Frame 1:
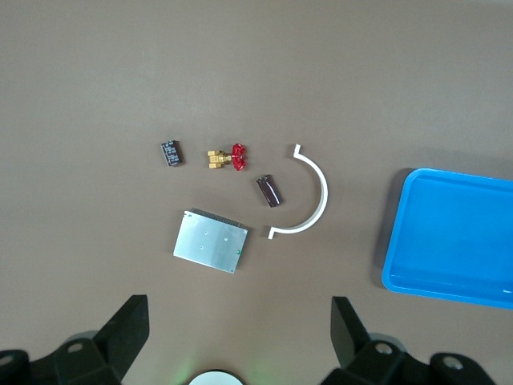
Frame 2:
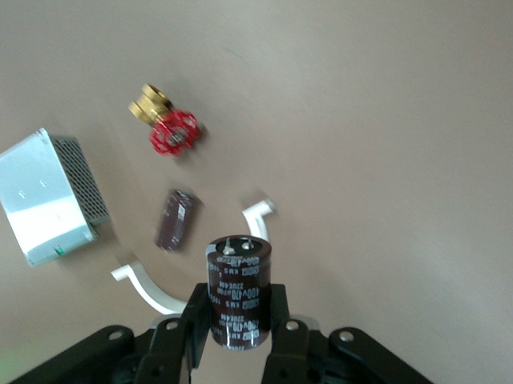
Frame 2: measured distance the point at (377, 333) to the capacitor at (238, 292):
24.2 cm
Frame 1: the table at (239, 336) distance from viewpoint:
70.2 cm
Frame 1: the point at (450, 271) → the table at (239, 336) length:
48.4 cm
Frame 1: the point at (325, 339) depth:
70.1 cm
